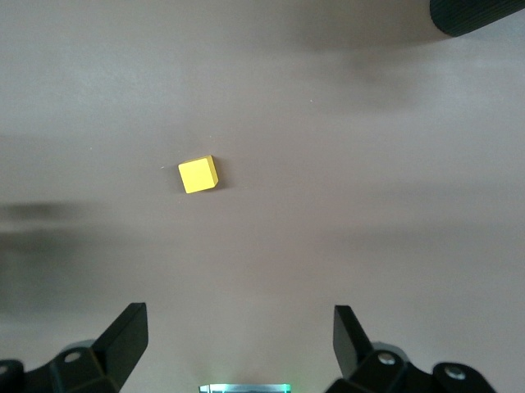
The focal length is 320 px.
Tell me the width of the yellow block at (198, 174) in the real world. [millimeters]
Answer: Roughly 58 millimeters.
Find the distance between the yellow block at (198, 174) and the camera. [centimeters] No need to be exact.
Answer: Roughly 51 centimeters.
